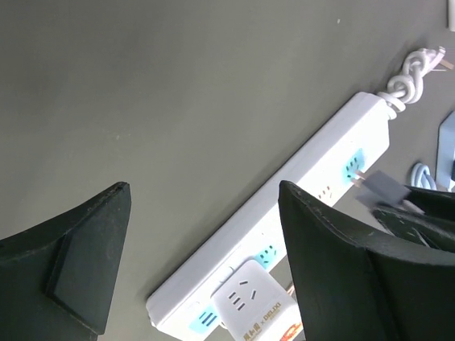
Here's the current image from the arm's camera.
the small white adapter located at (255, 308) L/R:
right
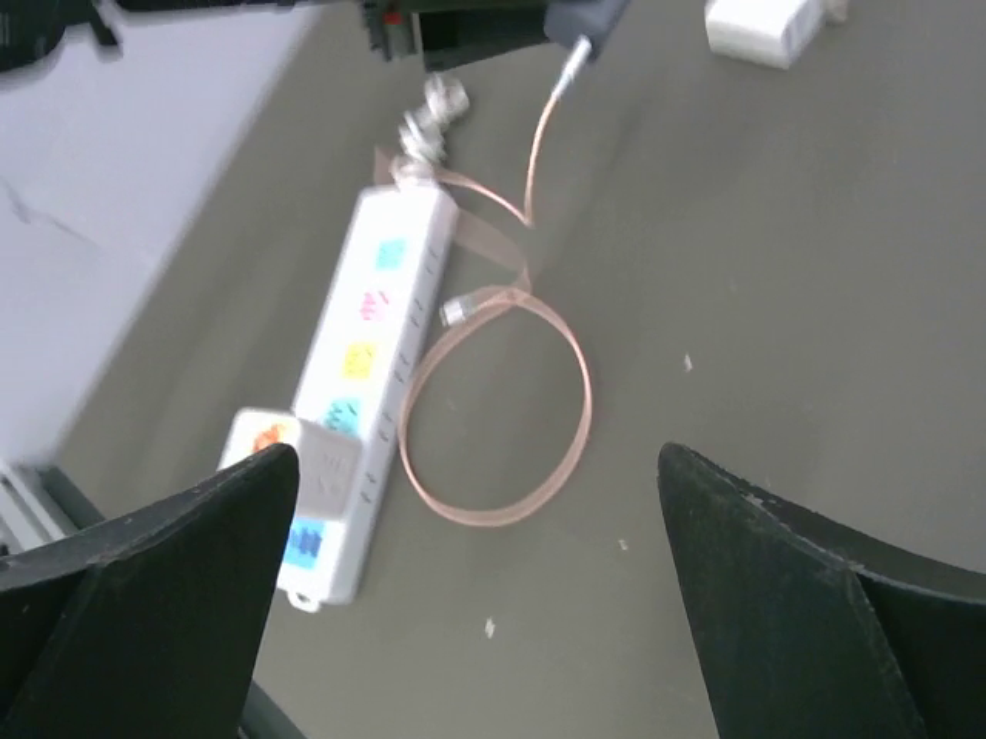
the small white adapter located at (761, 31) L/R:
right
